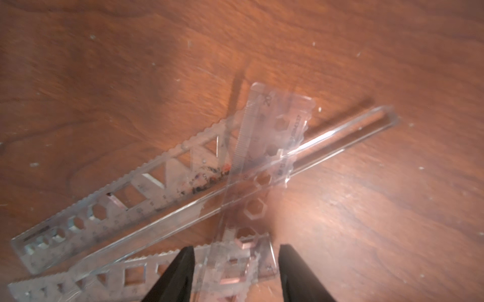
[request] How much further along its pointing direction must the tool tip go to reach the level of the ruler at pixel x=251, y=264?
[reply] 9 millimetres
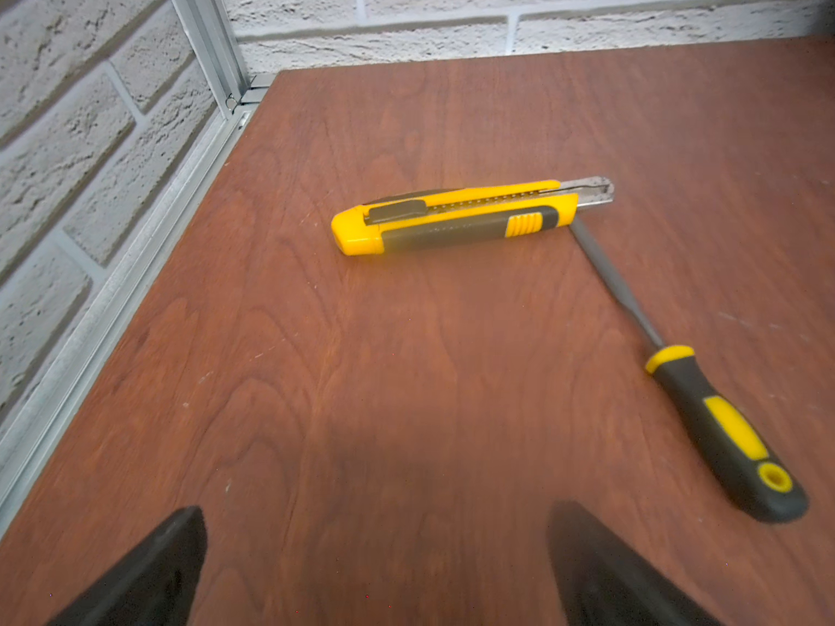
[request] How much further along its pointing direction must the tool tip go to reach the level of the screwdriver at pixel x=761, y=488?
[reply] 18 millimetres
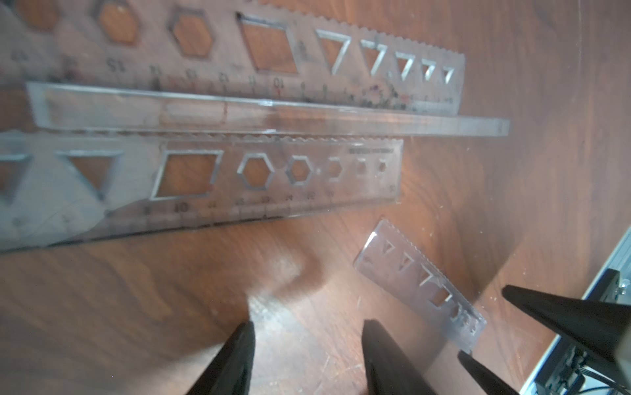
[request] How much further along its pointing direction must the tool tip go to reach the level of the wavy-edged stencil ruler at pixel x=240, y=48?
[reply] 32 millimetres
